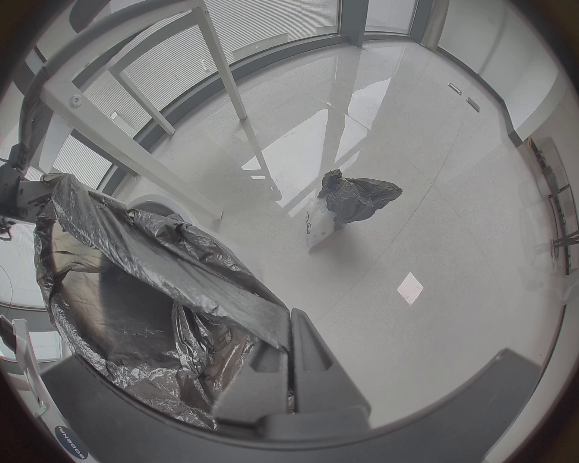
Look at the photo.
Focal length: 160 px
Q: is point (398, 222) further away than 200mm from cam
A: yes
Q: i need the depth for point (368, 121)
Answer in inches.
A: 16.4in
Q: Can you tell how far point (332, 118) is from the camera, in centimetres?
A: 42.9cm
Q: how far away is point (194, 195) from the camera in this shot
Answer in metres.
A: 0.280m
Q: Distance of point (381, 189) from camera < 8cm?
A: no
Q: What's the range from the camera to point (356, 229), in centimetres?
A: 35.0cm
